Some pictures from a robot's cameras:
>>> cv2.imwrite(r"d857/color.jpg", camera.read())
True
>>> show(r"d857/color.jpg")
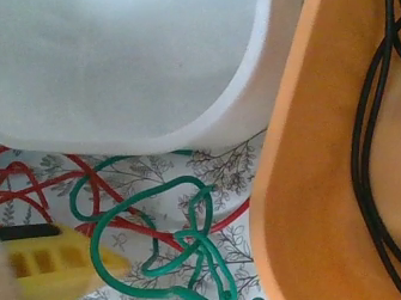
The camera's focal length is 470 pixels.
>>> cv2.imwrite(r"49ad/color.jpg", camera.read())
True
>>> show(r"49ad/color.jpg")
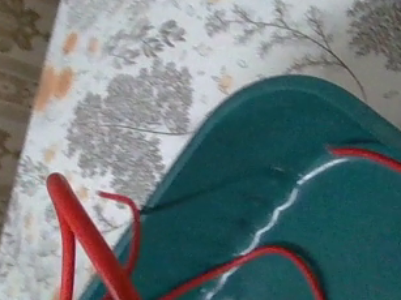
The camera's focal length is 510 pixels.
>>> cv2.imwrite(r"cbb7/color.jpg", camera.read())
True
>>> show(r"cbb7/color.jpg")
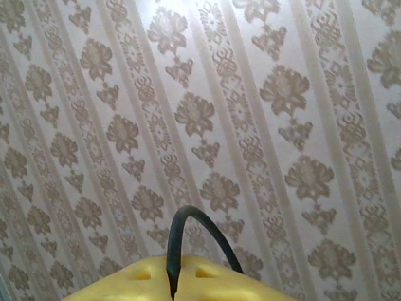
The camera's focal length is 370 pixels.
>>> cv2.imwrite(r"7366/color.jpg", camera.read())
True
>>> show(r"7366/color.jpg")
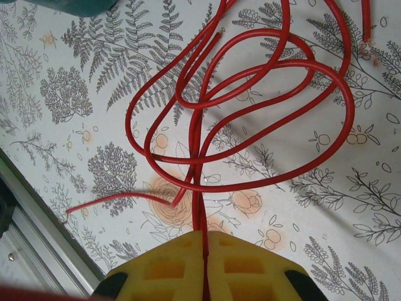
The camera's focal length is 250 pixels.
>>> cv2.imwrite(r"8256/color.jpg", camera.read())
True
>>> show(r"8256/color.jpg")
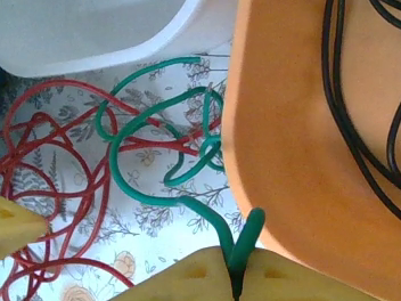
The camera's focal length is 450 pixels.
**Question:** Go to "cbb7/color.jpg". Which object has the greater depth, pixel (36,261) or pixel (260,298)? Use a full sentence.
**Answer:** Ranking pixel (36,261) and pixel (260,298) by depth, the farther comes out as pixel (36,261).

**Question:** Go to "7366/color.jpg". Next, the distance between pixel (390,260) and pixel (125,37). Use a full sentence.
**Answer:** The segment joining pixel (390,260) and pixel (125,37) has a length of 21.4 cm.

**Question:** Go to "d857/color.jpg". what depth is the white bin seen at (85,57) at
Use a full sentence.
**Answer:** Along the camera's viewing axis, the white bin seen at (85,57) is 28.5 cm out.

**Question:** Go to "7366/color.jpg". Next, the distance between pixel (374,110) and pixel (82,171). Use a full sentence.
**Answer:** Measured in 3D, the distance from pixel (374,110) to pixel (82,171) is 22.3 cm.

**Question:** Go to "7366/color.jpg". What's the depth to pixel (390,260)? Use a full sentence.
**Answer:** The range from the camera to pixel (390,260) is 12.1 cm.

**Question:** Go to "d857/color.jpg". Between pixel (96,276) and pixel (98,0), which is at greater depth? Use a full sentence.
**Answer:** Comparing pixel (96,276) with pixel (98,0), the object at greater depth is pixel (98,0).

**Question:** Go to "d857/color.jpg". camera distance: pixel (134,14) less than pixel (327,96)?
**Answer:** no

